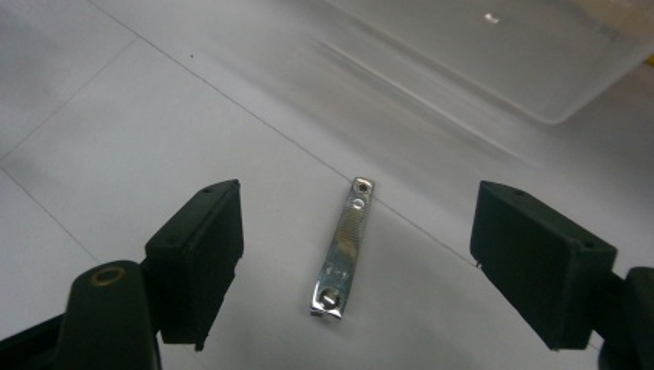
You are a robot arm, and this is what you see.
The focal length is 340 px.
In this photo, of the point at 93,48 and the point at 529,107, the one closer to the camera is the point at 529,107.
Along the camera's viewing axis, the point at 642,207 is 13.4 cm out.
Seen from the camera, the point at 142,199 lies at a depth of 15.0 cm.
